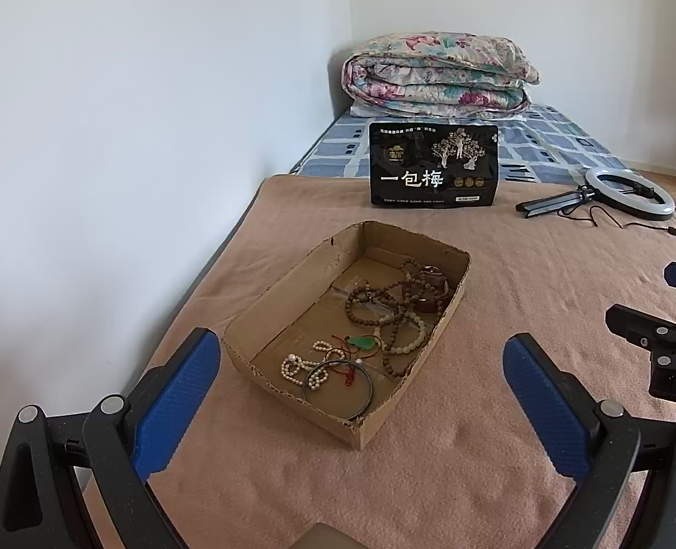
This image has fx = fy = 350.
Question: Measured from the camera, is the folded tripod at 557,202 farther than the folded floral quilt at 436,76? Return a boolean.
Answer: False

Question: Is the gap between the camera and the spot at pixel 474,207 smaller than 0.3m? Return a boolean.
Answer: False

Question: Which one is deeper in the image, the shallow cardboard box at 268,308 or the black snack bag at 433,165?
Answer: The black snack bag lies farther out.

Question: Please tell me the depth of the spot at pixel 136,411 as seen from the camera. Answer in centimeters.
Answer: Around 7.4cm.

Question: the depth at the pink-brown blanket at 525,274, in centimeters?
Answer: Roughly 44.1cm from the viewpoint.

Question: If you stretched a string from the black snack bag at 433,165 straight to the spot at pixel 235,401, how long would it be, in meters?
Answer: 0.483m

